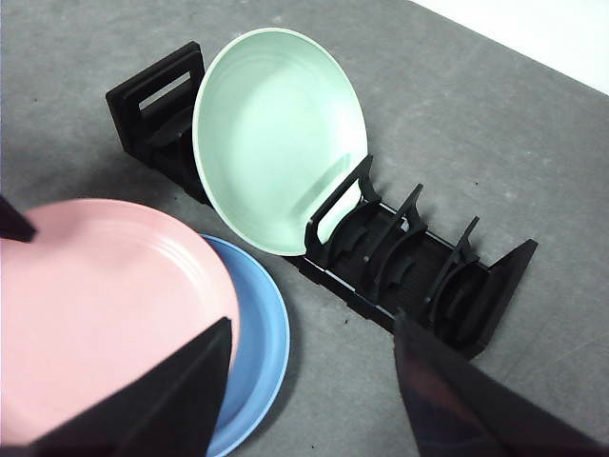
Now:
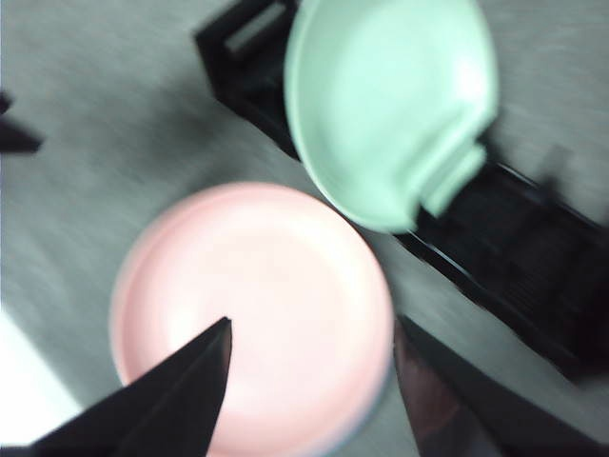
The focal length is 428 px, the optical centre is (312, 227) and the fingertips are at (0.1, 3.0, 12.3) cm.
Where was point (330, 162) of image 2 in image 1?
[235, 201]
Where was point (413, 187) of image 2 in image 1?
[306, 220]
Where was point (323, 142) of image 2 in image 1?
[227, 184]
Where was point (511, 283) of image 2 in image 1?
[386, 293]
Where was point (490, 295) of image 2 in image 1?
[370, 304]
